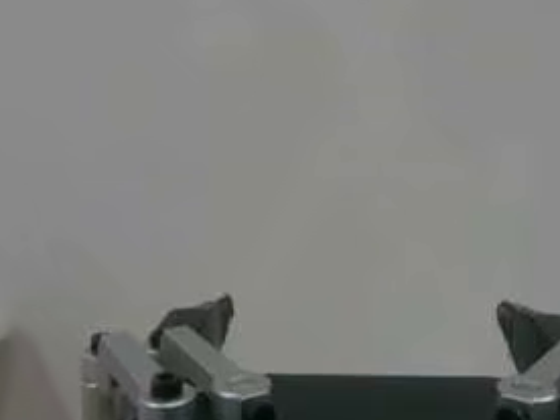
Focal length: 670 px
range to the point at <291, 114>:
64.4 cm
the point at <167, 31> distance to camera:
64.7 cm
the point at <339, 96> ↔ the point at <528, 169> distance:
19.4 cm
the point at <242, 173> camera range:
66.2 cm
